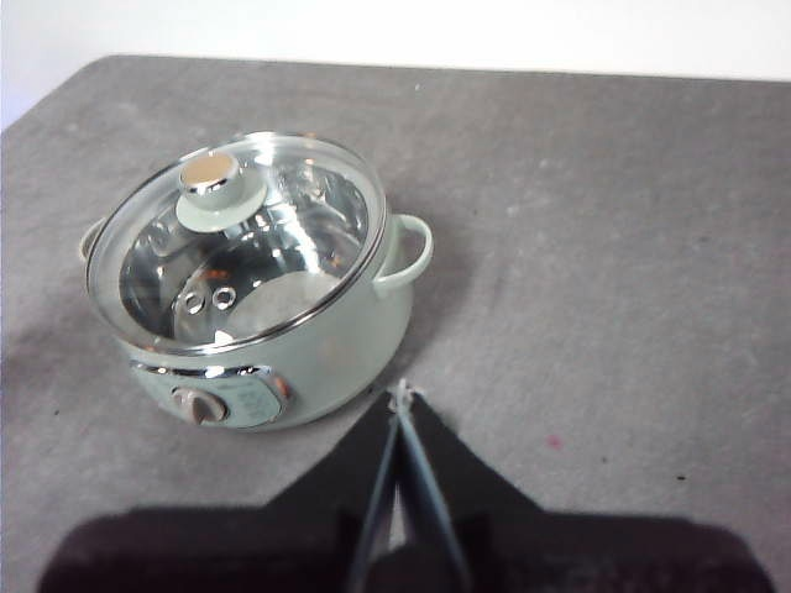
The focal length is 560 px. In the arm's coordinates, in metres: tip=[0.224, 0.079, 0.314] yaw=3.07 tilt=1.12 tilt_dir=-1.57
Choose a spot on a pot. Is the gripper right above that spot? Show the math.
Pot: pixel (335, 352)
Going straight down, the gripper lands: below the image
Error right in the image: about -0.078 m
Error up in the image: about 0.171 m
Image right, in the arm's axes = (cos(yaw), sin(yaw)) = (cos(3.07), sin(3.07)) = (-0.997, 0.072)
Image up, in the arm's axes = (-sin(yaw), cos(yaw)) = (-0.072, -0.997)
Move = error right * image right + error up * image up = -0.078 * (-0.997, 0.072) + 0.171 * (-0.072, -0.997) = (0.065, -0.176) m
New position = tip + move = (0.224, 0.079) + (0.065, -0.176) = (0.289, -0.097) m
Length of the move = sqrt(0.065^2 + (-0.176)^2) = 0.188 m
Lined up (within 0.02 m)? 0.188 >= 0.02, so no
